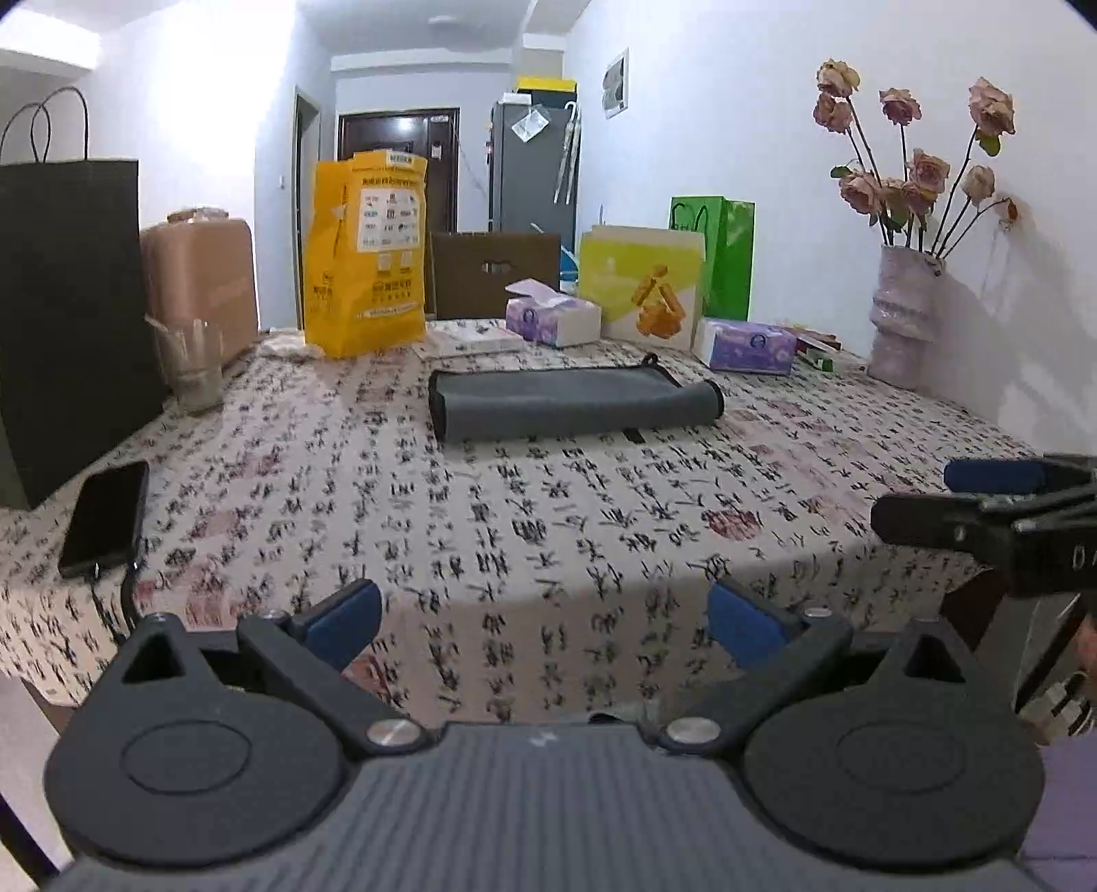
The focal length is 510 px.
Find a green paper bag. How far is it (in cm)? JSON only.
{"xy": [720, 253], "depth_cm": 79.7}
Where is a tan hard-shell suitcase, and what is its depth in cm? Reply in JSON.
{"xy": [203, 281], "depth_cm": 54.4}
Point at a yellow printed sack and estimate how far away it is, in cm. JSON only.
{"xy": [366, 257], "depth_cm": 66.1}
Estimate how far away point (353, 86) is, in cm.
371.9
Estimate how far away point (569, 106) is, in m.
2.843
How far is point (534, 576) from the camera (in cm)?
29.2
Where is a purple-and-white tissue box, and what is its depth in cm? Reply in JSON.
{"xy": [552, 318], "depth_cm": 76.0}
